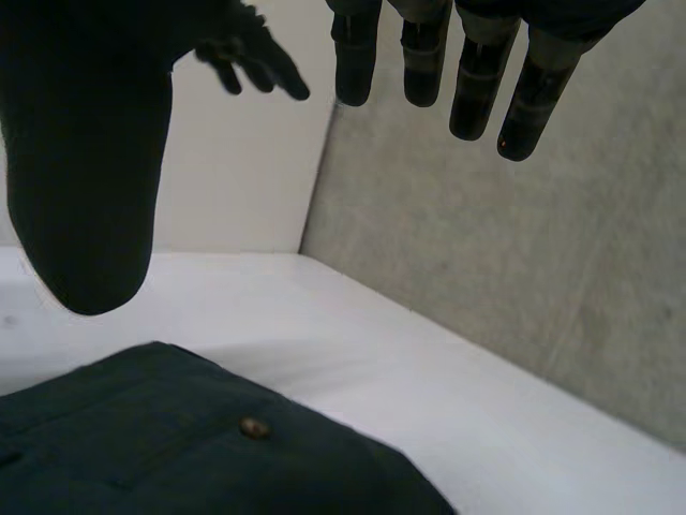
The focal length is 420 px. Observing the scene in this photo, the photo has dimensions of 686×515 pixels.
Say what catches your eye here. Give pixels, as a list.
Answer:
- cloth (162, 440)

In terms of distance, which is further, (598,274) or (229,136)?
(229,136)

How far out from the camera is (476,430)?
0.42 m

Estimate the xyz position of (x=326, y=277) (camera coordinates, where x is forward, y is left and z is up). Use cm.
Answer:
(83.8, 2.6, -4.6)

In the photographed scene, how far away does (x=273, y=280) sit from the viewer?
2.427 feet

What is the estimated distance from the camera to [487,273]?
2.197ft

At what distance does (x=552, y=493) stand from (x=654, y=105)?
0.47 metres

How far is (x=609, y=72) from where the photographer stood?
0.56 meters

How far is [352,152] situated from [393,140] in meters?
0.11

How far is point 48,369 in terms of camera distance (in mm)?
362

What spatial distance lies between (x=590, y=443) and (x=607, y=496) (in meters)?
0.09

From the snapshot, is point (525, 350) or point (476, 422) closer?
point (476, 422)

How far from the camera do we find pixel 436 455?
36.8 cm

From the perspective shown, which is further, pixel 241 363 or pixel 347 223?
pixel 347 223

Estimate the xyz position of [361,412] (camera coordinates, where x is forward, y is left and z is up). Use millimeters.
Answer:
(409, -22, -153)

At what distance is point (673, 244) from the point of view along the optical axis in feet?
1.66

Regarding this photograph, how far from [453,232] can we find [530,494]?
43.6 cm

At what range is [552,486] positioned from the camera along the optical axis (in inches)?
14.43
